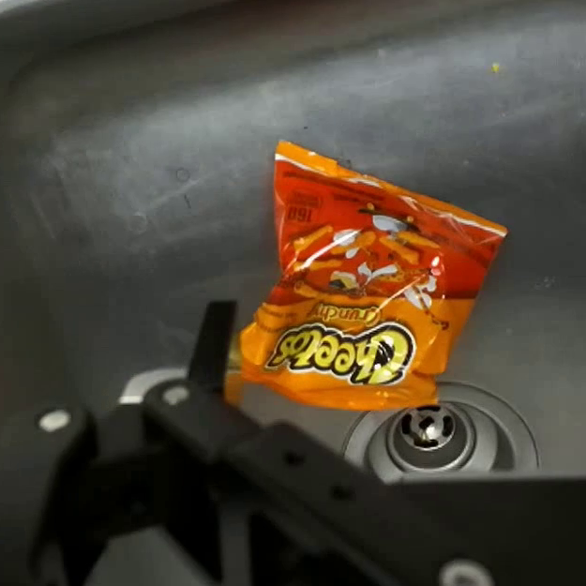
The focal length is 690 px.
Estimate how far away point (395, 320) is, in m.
0.34
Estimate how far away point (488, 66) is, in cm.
32.7
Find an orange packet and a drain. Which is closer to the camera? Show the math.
Orange packet: pixel (349, 336), depth: about 33.6 cm
Drain: pixel (465, 434), depth: about 39.0 cm
Compare the depths: 33.6 < 39.0
Answer: orange packet
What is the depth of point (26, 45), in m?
0.27
